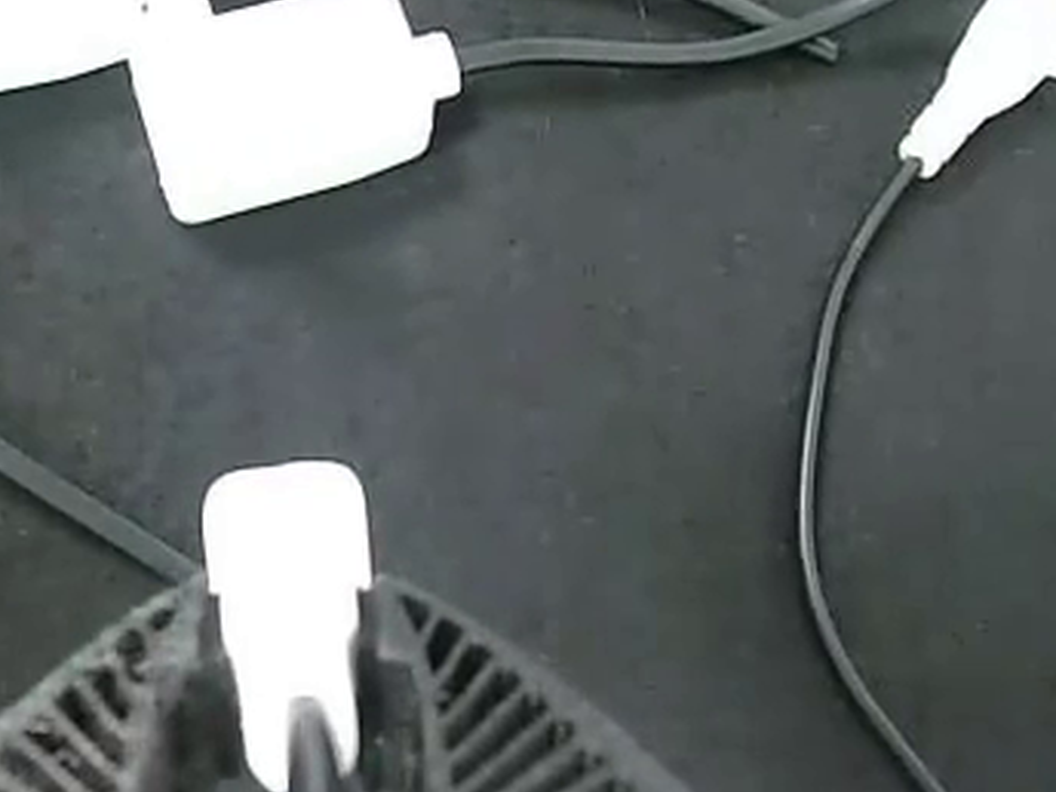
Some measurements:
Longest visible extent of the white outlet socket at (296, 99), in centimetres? 5.7 centimetres, roughly.
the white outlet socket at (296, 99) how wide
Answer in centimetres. Best guess: 3.3 centimetres.
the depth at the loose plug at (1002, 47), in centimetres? 25.2 centimetres, roughly.
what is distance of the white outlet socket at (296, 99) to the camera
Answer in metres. It's 0.240 metres away.
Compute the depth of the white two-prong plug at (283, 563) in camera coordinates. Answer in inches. Close to 5.2 inches.
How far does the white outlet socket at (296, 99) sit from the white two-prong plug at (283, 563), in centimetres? About 13.0 centimetres.
